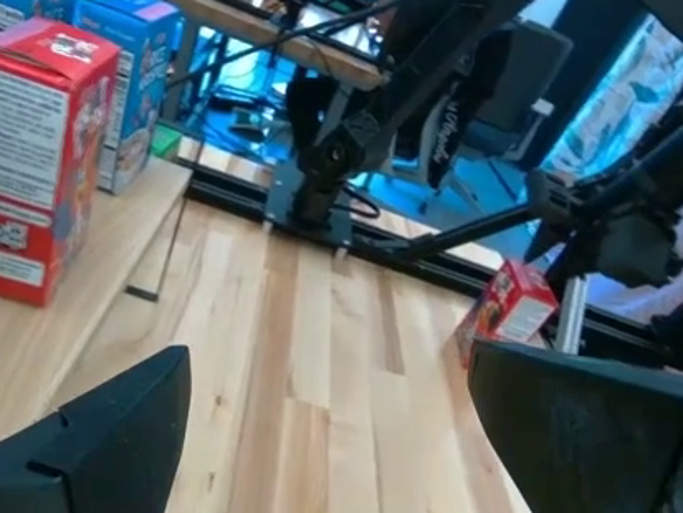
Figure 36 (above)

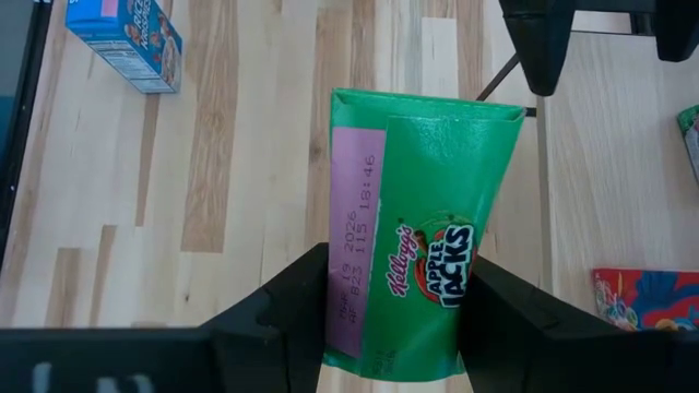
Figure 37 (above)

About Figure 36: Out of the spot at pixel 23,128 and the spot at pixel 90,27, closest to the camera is the spot at pixel 23,128.
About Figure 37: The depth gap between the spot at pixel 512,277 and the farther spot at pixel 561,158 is 17.9 centimeters.
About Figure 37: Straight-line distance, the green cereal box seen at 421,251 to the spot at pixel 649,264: 26.1 centimeters.
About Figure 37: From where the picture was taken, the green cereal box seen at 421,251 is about 7.8 centimeters away.
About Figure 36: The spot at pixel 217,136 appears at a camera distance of 276.0 centimeters.
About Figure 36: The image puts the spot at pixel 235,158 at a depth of 87.6 centimeters.
